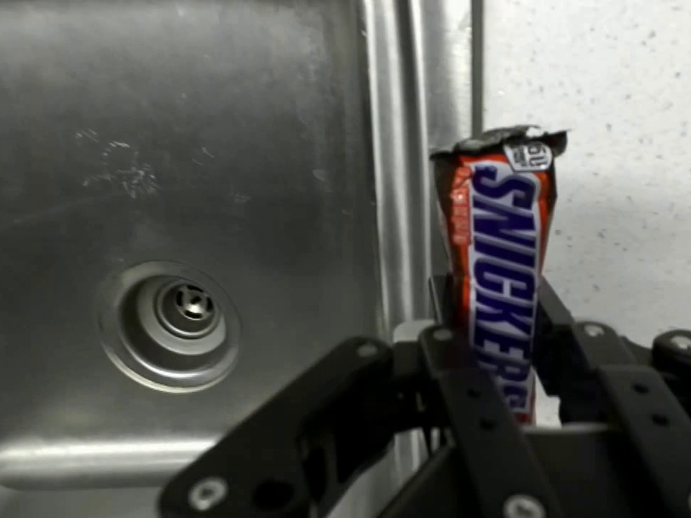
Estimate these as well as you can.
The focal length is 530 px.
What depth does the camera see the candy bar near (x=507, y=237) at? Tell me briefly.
0.132 m.

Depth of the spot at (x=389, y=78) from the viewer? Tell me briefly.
0.234 m.

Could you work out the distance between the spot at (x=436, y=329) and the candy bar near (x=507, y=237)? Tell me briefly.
They're about 0.031 m apart.

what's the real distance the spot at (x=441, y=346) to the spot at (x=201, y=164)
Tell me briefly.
roughly 0.308 m

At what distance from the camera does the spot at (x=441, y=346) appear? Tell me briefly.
Roughly 0.117 m from the viewpoint.

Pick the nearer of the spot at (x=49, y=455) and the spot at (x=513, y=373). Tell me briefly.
The spot at (x=513, y=373) sits closer.

